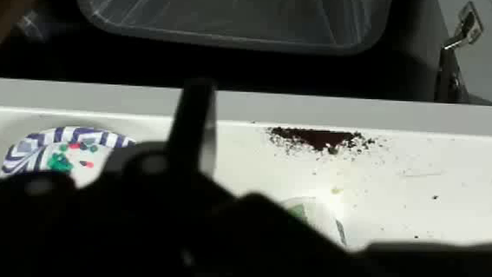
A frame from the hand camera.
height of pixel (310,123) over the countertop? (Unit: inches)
0.0

